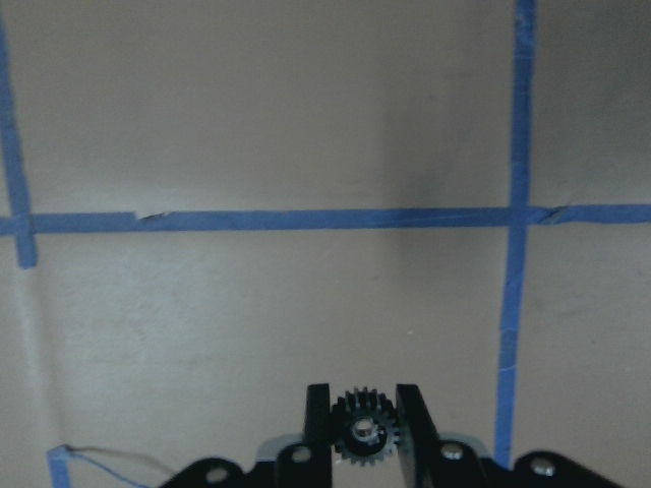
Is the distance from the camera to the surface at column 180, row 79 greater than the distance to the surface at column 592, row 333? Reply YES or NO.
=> NO
